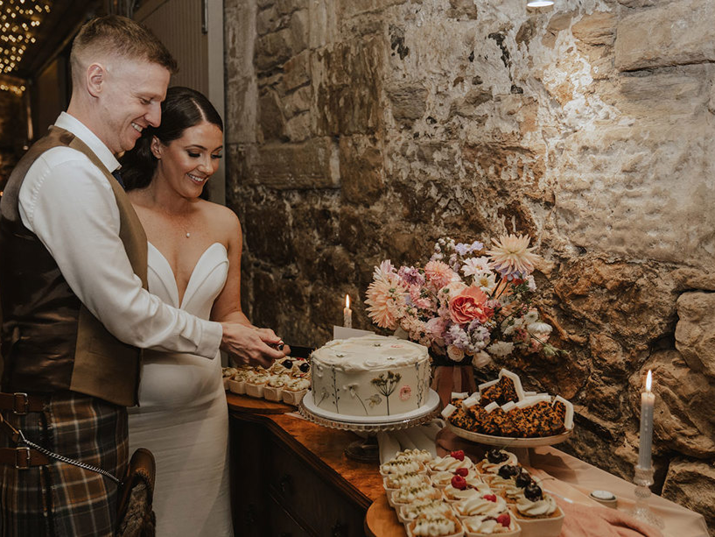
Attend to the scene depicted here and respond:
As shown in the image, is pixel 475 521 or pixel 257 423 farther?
pixel 257 423

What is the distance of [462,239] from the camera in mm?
2467

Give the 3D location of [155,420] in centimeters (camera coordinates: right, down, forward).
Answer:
(-73, 55, 239)

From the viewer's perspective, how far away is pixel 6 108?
1969cm

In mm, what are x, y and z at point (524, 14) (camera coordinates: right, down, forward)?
(537, -816, 2154)

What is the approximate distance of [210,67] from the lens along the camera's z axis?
416cm

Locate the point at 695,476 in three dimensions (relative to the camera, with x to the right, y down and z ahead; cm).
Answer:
(86, 53, 171)

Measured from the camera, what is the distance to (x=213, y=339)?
2035 millimetres

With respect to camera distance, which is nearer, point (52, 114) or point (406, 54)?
point (406, 54)

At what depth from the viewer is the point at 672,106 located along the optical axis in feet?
5.62

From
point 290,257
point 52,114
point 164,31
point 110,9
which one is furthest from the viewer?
point 52,114

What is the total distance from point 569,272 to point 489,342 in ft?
1.13

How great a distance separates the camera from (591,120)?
192 cm

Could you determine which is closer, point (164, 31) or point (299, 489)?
point (299, 489)

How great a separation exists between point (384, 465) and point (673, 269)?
35.3 inches

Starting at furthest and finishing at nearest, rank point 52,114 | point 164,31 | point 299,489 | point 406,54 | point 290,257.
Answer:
point 52,114, point 164,31, point 290,257, point 406,54, point 299,489

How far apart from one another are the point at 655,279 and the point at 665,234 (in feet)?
0.40

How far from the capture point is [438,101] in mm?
2542

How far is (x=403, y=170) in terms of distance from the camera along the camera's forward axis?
2750 mm

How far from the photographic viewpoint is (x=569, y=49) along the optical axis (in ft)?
6.50

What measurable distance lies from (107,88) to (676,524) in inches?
71.8

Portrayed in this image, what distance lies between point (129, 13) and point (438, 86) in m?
4.45

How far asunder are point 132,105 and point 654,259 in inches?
58.8
